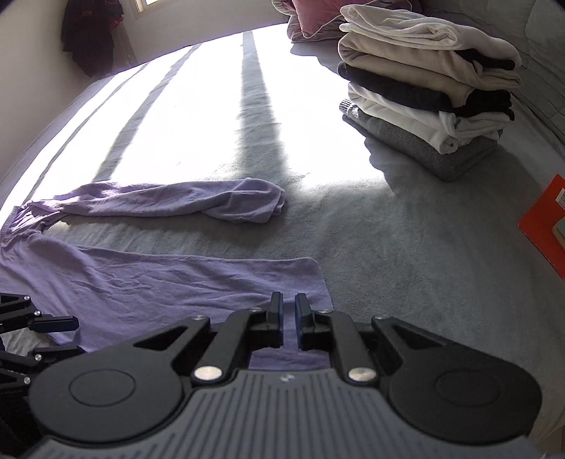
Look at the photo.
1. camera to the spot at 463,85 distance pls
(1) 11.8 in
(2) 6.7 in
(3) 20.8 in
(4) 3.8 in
(2) 6.7 in
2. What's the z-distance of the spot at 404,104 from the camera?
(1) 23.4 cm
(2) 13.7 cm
(1) 23.4 cm
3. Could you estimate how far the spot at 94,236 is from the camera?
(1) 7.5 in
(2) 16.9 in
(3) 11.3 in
(3) 11.3 in
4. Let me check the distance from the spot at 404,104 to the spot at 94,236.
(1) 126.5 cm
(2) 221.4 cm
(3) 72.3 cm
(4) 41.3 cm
(4) 41.3 cm
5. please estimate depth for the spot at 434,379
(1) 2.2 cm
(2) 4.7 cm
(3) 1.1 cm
(2) 4.7 cm
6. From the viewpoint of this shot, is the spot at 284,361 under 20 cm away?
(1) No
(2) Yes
(2) Yes
